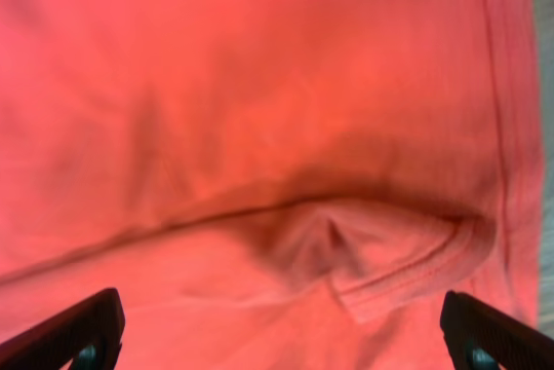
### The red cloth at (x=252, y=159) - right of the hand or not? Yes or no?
No.

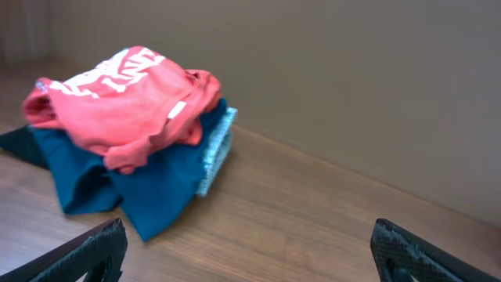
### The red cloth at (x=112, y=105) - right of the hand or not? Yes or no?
No.

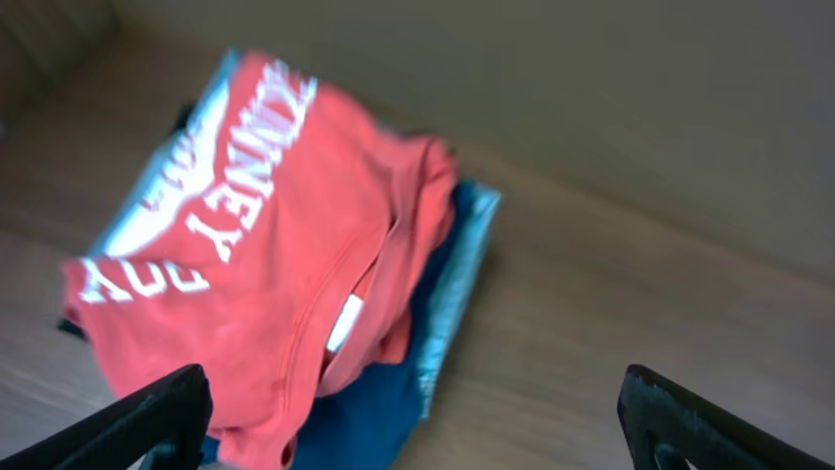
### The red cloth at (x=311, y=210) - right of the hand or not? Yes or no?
No.

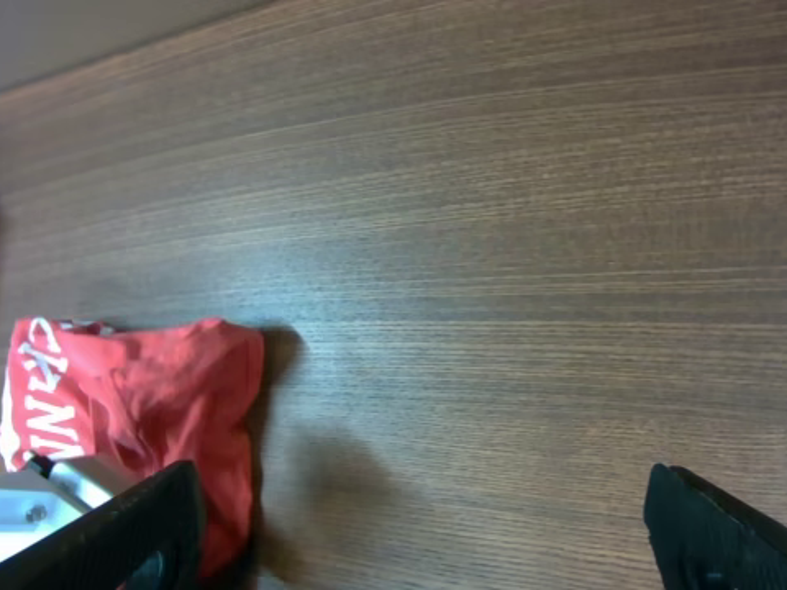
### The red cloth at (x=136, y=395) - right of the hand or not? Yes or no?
No.

